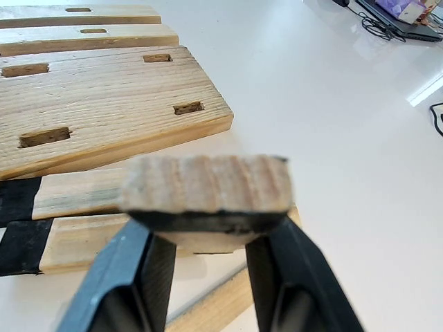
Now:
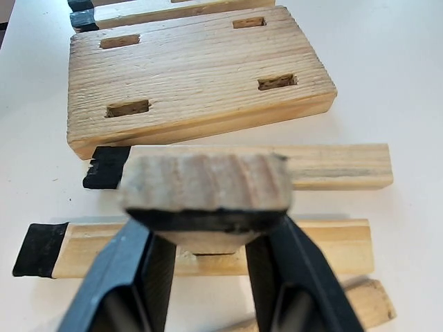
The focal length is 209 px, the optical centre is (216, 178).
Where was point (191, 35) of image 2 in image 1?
[104, 66]
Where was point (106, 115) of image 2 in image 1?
[19, 146]
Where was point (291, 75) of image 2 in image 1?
[199, 102]
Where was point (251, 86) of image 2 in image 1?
[168, 111]
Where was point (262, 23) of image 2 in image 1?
[169, 59]
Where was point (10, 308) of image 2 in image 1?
out of view
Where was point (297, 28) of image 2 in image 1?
[197, 64]
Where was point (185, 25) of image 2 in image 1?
[97, 57]
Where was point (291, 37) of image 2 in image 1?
[194, 72]
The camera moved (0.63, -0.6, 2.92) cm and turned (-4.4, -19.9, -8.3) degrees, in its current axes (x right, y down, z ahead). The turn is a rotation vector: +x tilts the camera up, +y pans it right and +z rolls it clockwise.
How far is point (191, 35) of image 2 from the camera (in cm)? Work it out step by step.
In image 1: (104, 66)
Lens distortion: small
With the camera's turn undone = (104, 66) rotated by (4.4, 19.9, 8.3) degrees = (199, 48)
Parallax in y = 48 - 35 = 13 px
Pixels from centre = 48 - 178 = -130 px
Depth = (focal length * move down - pixels from centre * move ahead) / parallax = (209 * (-0.6) - (-130) * 2.92) / 13 = (-125.4 - (-379.6)) / 13 = 254.2 / 13 = 19.6 cm
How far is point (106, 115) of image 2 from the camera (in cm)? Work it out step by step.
In image 1: (19, 146)
Lens distortion: small
With the camera's turn undone = (19, 146) rotated by (4.4, 19.9, 8.3) degrees = (129, 119)
Parallax in x = 129 - 106 = 23 px
Pixels from centre = 129 - 216 = -87 px
Depth = (focal length * move right - pixels from centre * move ahead) / parallax = (209 * 0.63 - (-87) * 2.92) / 23 = (131.67 - (-254.04)) / 23 = 385.71 / 23 = 16.8 cm
